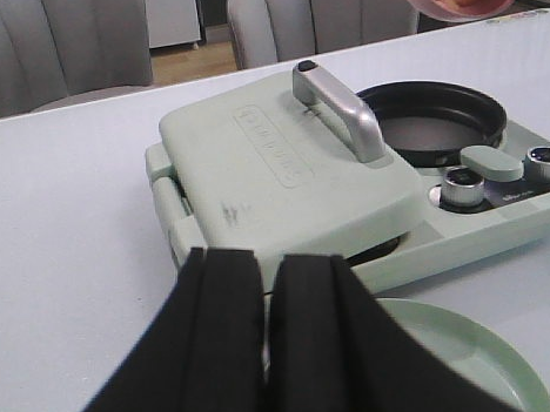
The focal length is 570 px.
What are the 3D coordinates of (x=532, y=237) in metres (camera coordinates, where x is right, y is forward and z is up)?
(0.213, 0.484, -0.026)

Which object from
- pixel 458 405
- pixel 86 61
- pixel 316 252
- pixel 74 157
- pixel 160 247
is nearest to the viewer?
pixel 458 405

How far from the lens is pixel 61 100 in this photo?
1.67 m

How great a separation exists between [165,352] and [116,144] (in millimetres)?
701

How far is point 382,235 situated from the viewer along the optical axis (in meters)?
0.42

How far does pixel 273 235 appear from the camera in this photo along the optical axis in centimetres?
40.4

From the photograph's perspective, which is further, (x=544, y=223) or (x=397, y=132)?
(x=397, y=132)

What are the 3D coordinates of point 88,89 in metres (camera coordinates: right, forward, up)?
(-0.561, 1.716, 0.350)

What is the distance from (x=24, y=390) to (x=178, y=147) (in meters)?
0.22

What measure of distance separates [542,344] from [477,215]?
0.10 metres

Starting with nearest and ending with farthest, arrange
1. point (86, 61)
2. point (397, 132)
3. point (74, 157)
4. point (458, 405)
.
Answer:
point (458, 405)
point (397, 132)
point (74, 157)
point (86, 61)

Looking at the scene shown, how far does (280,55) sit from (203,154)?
97.7 centimetres

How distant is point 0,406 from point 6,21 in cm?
136.3

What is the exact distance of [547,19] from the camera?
104.3cm

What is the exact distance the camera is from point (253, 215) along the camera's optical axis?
42.3 centimetres

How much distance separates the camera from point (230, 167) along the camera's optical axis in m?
0.47

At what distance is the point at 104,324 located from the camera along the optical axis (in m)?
0.48

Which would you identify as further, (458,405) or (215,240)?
(215,240)

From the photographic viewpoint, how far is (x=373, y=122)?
0.43 m

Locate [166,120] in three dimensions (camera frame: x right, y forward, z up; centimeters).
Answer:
(-10.7, 56.0, 8.4)

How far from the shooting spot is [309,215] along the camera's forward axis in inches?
16.24

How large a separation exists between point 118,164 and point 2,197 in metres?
0.13

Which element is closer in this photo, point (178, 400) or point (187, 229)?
point (178, 400)
